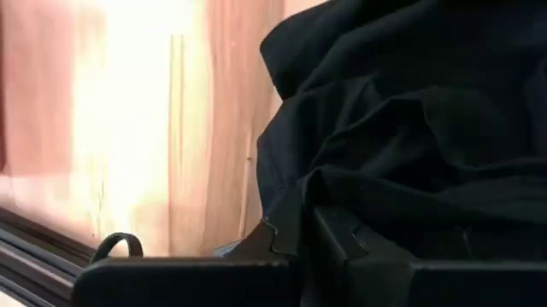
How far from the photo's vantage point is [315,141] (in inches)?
4.81

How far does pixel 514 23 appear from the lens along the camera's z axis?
11.0cm

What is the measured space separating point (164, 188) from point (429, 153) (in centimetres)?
15.4

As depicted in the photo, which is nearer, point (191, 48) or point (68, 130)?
point (191, 48)

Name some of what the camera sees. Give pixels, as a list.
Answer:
- black cloth (343, 192)

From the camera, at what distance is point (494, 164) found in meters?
0.115

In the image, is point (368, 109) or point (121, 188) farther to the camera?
point (121, 188)

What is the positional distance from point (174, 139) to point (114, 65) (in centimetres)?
6.4

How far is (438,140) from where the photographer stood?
0.377 feet

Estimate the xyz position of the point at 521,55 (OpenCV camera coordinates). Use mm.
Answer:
(101, -41, 112)

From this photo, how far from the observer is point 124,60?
174 millimetres

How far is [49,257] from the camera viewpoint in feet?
0.756

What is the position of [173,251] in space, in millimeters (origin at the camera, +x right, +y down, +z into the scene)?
(-69, 65, 188)

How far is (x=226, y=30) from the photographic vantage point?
0.150 m

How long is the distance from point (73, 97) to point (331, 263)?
211 millimetres

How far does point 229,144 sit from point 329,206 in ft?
0.297

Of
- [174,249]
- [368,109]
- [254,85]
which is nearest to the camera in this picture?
[368,109]

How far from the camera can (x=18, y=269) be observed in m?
0.237
